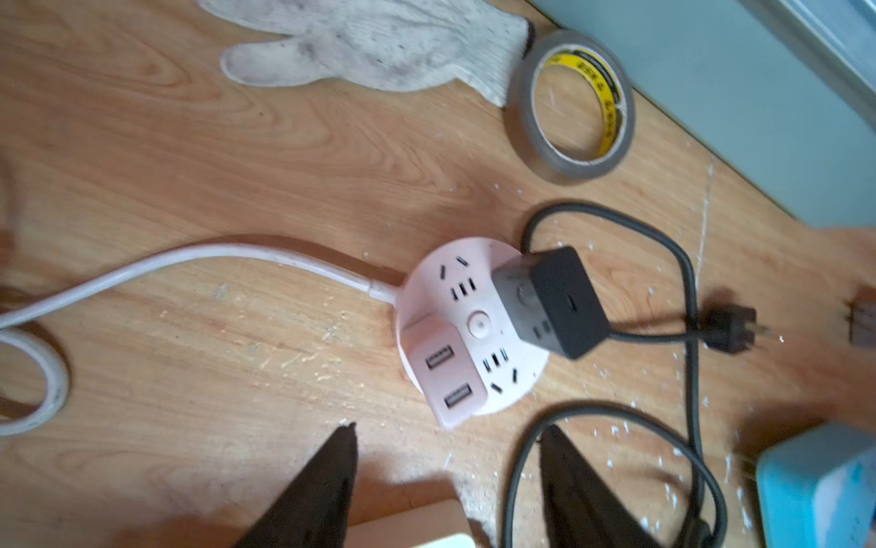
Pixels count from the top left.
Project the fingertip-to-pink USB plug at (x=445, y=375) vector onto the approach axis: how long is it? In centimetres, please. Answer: roughly 3.9cm
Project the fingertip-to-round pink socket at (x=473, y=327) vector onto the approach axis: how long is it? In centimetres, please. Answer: roughly 8.7cm
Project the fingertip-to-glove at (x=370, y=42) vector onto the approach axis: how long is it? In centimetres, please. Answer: roughly 17.4cm
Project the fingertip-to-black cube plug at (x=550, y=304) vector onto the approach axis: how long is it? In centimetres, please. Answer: roughly 5.8cm
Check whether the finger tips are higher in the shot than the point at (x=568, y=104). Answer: no
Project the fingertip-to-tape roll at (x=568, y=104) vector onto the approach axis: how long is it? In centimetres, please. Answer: roughly 20.1cm
